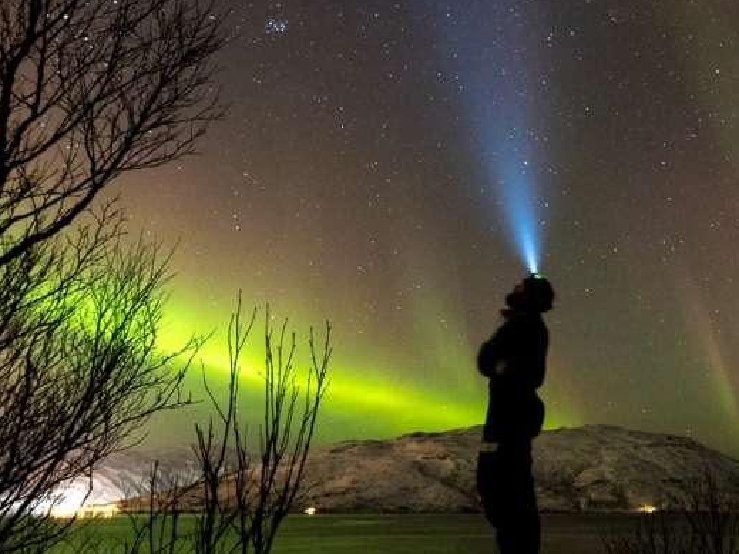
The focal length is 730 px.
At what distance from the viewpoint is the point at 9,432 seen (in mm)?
5338

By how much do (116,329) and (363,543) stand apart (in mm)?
63125

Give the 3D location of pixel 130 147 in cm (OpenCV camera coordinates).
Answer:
(-140, -79, 494)

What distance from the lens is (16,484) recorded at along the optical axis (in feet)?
17.9

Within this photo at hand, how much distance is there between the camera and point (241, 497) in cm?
409

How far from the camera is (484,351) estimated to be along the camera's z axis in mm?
8504

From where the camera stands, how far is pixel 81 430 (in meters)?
5.84

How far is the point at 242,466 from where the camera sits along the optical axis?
466 cm

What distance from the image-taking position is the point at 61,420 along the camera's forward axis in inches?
232

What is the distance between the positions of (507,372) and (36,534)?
4711 mm

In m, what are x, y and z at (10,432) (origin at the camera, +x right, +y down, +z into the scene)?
(-2.24, 1.02, 5.33)

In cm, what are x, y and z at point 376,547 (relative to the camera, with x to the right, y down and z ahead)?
(114, 2170, 5900)

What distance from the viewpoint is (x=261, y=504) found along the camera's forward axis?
13.6 ft

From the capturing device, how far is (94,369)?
633 centimetres

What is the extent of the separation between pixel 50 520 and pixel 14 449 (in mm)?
1519

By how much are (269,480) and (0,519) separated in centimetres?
222
